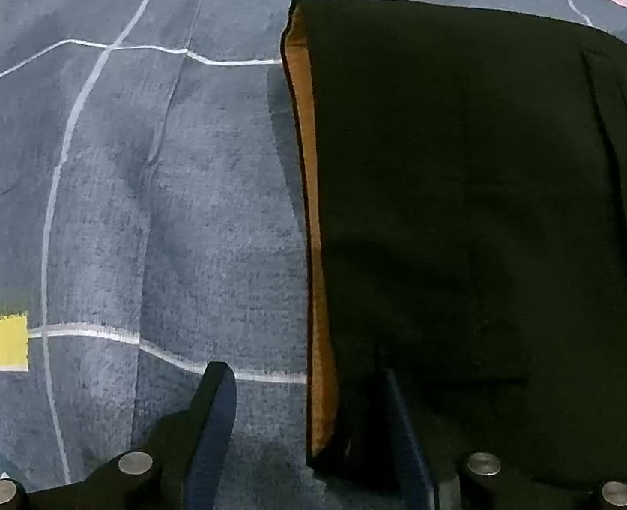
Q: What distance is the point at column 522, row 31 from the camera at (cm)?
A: 15.1 cm from the camera.
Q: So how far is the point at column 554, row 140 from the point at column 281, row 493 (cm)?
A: Looks like 14.2 cm.
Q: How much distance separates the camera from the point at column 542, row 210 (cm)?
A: 13.5 cm from the camera.
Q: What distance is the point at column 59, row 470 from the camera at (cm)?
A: 11.2 cm or so.
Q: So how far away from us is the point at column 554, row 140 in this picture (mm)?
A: About 138 mm from the camera.
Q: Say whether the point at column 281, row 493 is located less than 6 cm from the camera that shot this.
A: no
